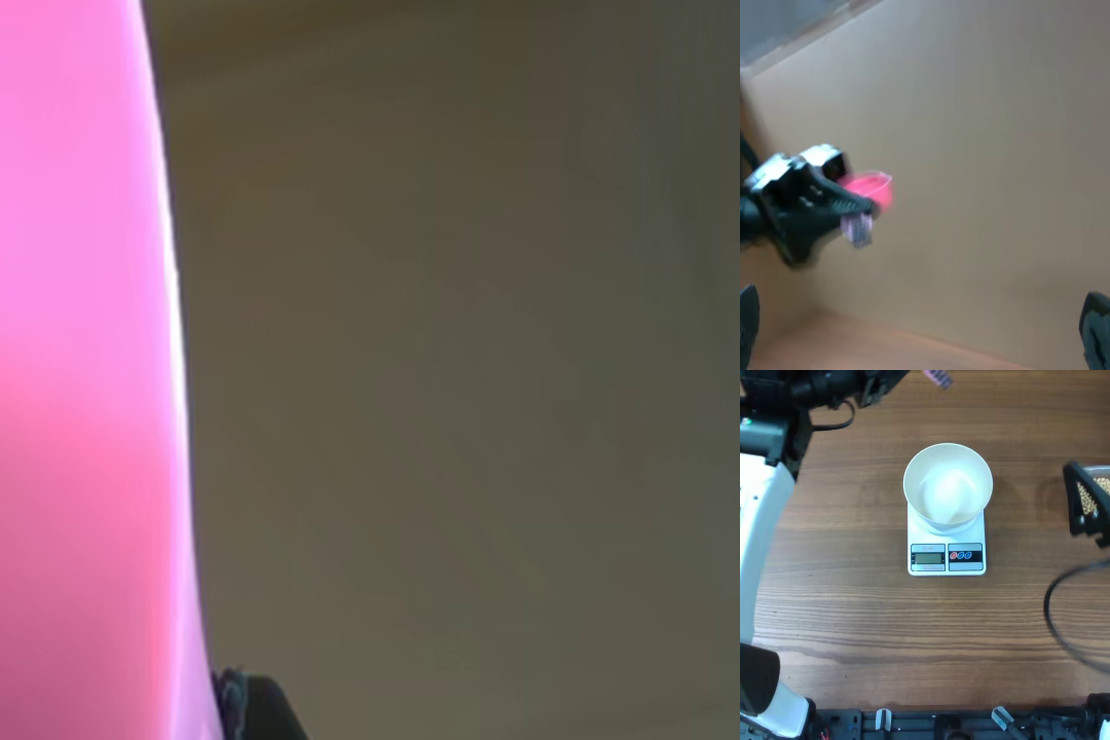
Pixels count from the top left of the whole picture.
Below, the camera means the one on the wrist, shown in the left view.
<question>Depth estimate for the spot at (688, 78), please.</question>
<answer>87.0 cm</answer>
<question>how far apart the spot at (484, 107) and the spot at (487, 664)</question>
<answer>48.2 cm</answer>
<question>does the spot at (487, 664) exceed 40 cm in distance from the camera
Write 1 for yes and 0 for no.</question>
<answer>1</answer>
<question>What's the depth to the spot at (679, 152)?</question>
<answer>87.6 cm</answer>
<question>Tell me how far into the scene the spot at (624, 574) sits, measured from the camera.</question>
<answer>89.3 cm</answer>
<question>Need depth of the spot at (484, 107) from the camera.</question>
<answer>88.3 cm</answer>
